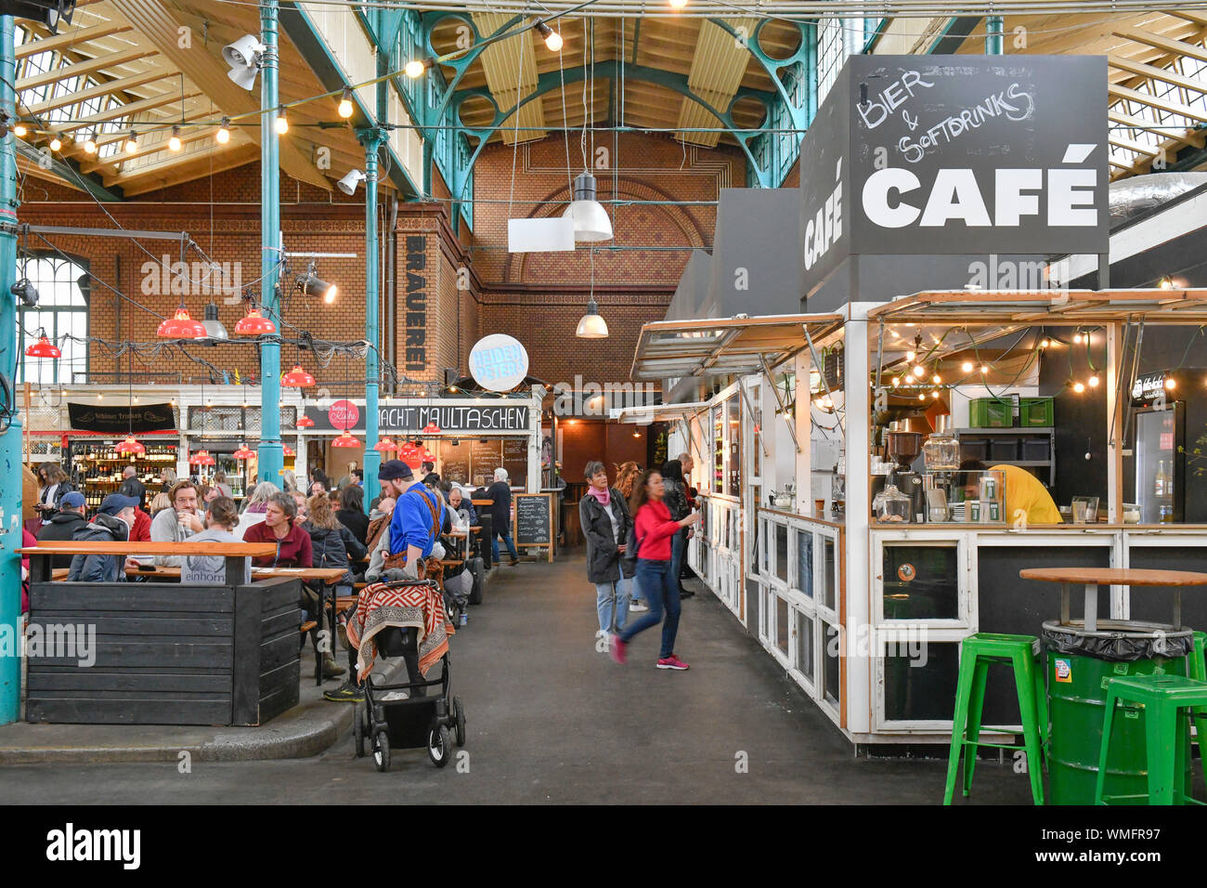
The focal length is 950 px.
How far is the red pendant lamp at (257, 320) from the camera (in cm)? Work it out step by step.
Opposite edges: (234, 327), (276, 327)
True size: about 38.8 cm
Apparent size = 276 - 234 = 42 px
Distance from the camera = focal length * true size / apparent size = 950 * 38.8 / 42 = 877.6 cm
